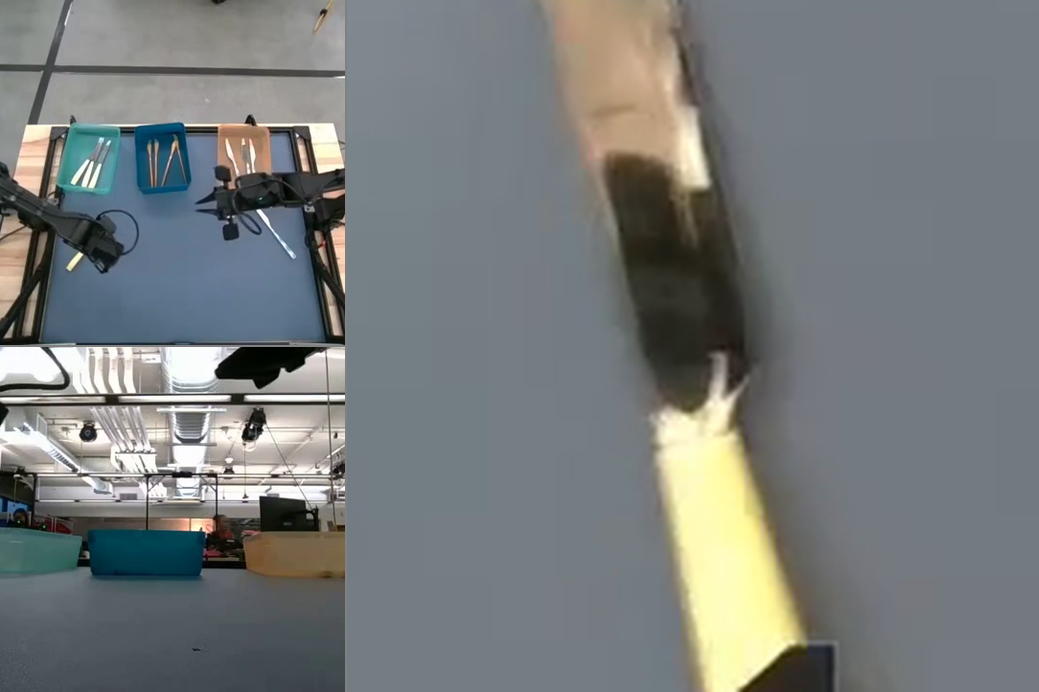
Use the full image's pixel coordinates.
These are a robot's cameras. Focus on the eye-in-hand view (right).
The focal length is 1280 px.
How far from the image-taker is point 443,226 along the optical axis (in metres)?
0.18

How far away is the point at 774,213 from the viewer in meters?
0.17

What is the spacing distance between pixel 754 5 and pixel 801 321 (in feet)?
0.13

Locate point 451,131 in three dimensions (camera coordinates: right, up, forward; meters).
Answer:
(-0.031, 0.028, 0.180)

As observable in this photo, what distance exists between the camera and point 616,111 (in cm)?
17.3

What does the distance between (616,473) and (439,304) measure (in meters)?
0.03

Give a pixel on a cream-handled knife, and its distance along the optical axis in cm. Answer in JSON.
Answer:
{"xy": [675, 352], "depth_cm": 17.6}

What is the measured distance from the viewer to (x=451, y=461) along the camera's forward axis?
194 mm

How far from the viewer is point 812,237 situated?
0.565 ft

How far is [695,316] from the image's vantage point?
17.4 centimetres

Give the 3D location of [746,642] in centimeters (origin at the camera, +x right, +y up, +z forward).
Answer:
(0.8, -4.3, 18.4)

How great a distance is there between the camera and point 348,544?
20.2 centimetres

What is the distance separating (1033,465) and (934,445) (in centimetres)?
1.4

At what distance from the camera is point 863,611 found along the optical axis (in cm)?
18.5
